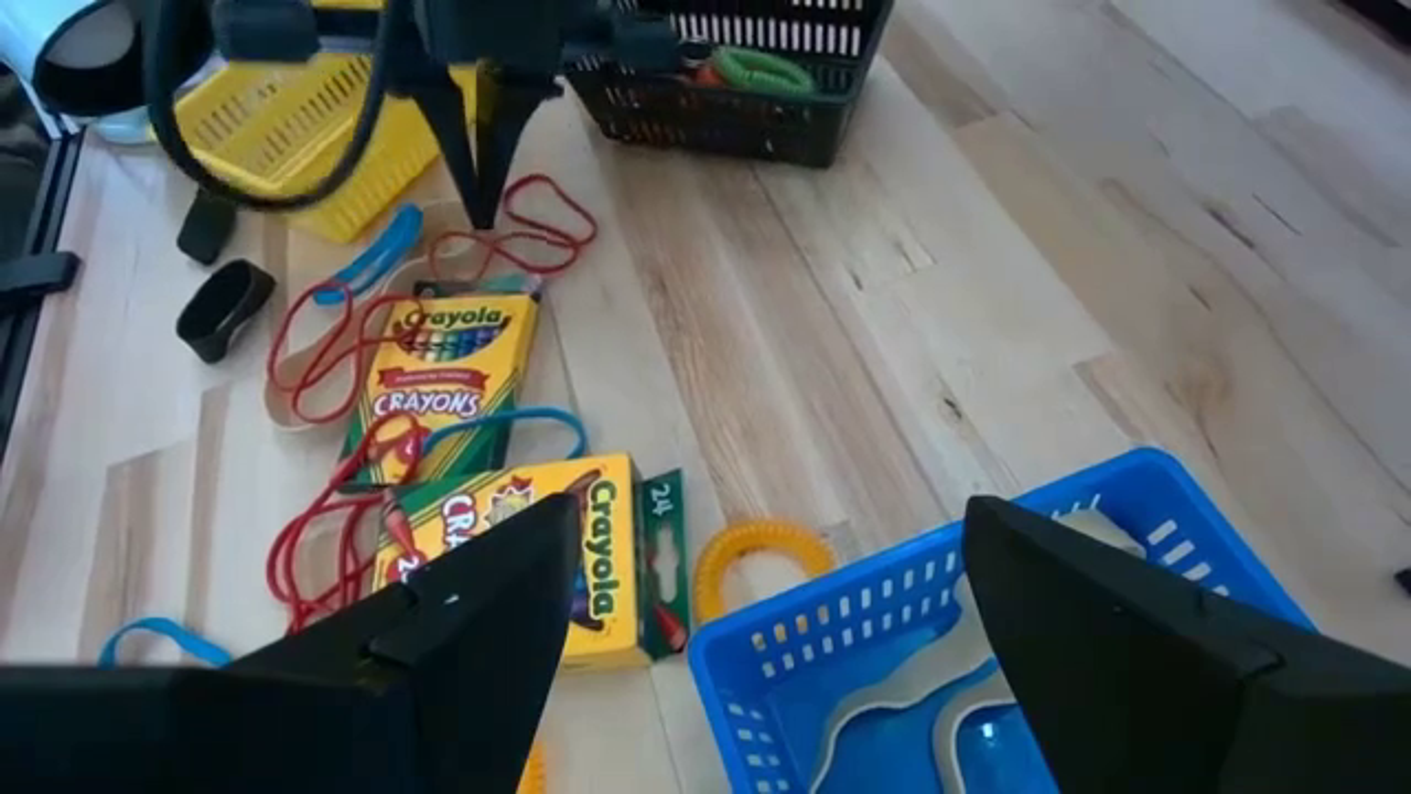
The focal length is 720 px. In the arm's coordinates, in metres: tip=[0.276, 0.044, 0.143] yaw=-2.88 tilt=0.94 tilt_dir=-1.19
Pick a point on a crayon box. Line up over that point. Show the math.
Crayon box: pixel (444, 376)
Going straight down, the gripper lands at: (806, 708)
Error right in the picture ≈ -0.154 m
Error up in the picture ≈ 0.141 m
Picture right, in the arm's axes = (cos(yaw), sin(yaw)) = (cos(-2.88), sin(-2.88)) = (-0.966, -0.259)
Picture up, in the arm's axes = (-sin(yaw), cos(yaw)) = (0.259, -0.966)
Move = error right · picture right + error up · picture up = -0.154 · (-0.966, -0.259) + 0.141 · (0.259, -0.966) = (0.185, -0.096) m
Goal = tip + move = (0.276, 0.044) + (0.185, -0.096) = (0.461, -0.052) m
Length of the move = √(0.185² + (-0.096)²) = 0.208 m
Lined up before moving (within 0.02 m)? 0.208 ≥ 0.02, so no
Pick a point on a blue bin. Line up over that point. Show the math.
Blue bin: pixel (816, 642)
Going straight down, the gripper lands at: (806, 708)
Error right in the picture ≈ 0.004 m
Error up in the picture ≈ 0.015 m
Picture right, in the arm's axes = (cos(yaw), sin(yaw)) = (cos(-2.88), sin(-2.88)) = (-0.966, -0.259)
Picture up, in the arm's axes = (-sin(yaw), cos(yaw)) = (0.259, -0.966)
Move = error right · picture right + error up · picture up = 0.004 · (-0.966, -0.259) + 0.015 · (0.259, -0.966) = (0.000, -0.016) m
Goal = tip + move = (0.276, 0.044) + (0.000, -0.016) = (0.276, 0.028) m
Length of the move = √(0.000² + (-0.016)²) = 0.016 m
Lined up before moving (within 0.02 m)? 0.016 < 0.02, so yes
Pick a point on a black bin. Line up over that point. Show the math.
Black bin: pixel (658, 111)
Going straight down, the gripper lands at: (806, 708)
Error right in the picture ≈ -0.057 m
Error up in the picture ≈ 0.289 m
Picture right, in the arm's axes = (cos(yaw), sin(yaw)) = (cos(-2.88), sin(-2.88)) = (-0.966, -0.259)
Picture up, in the arm's axes = (-sin(yaw), cos(yaw)) = (0.259, -0.966)
Move = error right · picture right + error up · picture up = -0.057 · (-0.966, -0.259) + 0.289 · (0.259, -0.966) = (0.130, -0.264) m
Goal = tip + move = (0.276, 0.044) + (0.130, -0.264) = (0.406, -0.220) m
Length of the move = √(0.130² + (-0.264)²) = 0.294 m
Lined up before moving (within 0.02 m)? 0.294 ≥ 0.02, so no
